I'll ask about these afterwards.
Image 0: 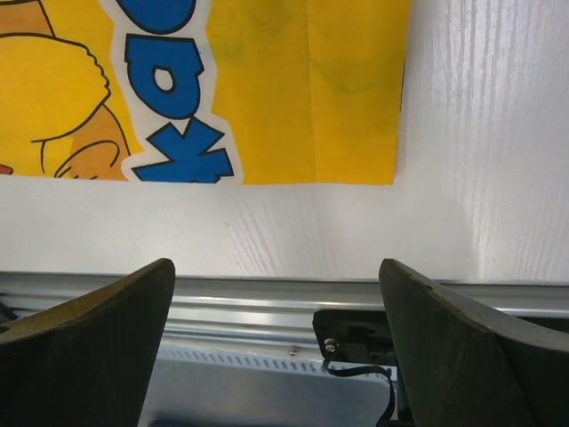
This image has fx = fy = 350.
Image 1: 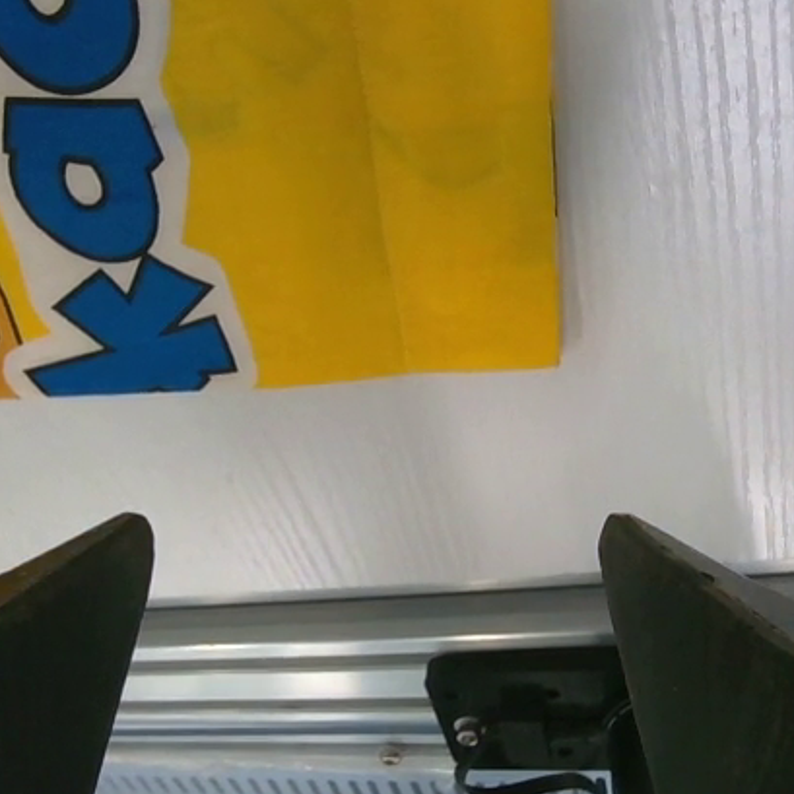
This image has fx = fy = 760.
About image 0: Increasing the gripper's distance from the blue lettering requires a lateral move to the right.
